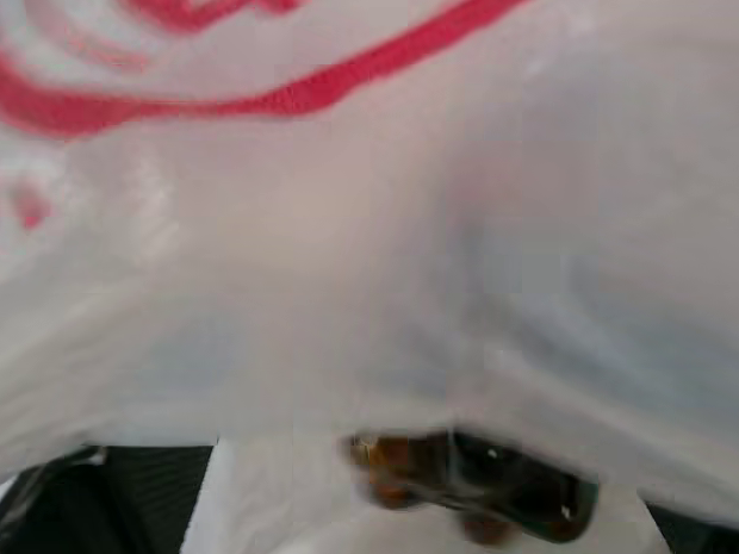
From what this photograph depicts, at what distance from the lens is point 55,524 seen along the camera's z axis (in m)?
0.054

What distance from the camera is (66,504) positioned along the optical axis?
0.055m

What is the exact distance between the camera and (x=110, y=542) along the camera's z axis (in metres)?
0.057

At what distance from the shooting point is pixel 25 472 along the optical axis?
2.24 inches
